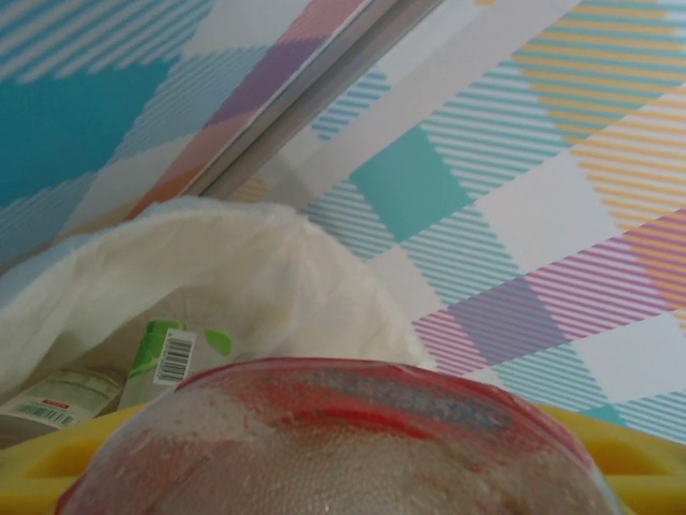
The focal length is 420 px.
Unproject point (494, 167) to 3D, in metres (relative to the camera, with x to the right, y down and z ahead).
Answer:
(0.137, -0.079, 0.364)

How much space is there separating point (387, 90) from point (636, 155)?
20.3 centimetres

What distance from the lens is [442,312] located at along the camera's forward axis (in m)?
0.46

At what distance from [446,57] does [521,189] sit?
0.418 feet

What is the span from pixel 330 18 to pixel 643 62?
8.69 inches

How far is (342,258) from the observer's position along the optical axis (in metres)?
0.24

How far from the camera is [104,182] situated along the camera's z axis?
0.846ft

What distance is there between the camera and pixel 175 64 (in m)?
0.18

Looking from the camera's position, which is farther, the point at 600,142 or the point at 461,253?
the point at 461,253

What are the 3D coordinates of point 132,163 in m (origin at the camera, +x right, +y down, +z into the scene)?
(-0.128, -0.059, 0.261)

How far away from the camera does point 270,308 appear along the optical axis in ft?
0.84

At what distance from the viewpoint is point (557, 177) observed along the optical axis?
348mm

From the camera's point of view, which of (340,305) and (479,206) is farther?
(479,206)

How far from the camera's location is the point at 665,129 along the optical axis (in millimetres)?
305

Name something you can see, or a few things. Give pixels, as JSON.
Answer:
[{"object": "red-labelled bottle", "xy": [343, 424]}]

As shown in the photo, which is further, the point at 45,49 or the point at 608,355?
the point at 608,355

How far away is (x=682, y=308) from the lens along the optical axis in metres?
0.36

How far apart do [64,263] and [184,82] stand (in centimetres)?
10.7
